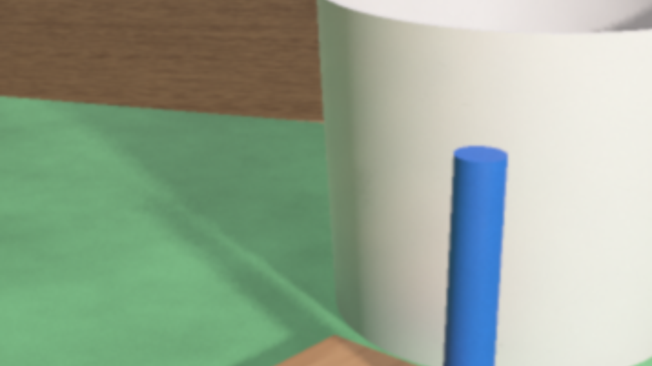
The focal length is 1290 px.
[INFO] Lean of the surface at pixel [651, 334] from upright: 5°
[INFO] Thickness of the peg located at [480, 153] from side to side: 1 centimetre
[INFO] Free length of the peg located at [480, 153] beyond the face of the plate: 6 centimetres
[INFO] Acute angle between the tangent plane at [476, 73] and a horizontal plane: 86°
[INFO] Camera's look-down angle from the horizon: 19°
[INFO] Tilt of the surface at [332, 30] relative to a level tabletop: 86°
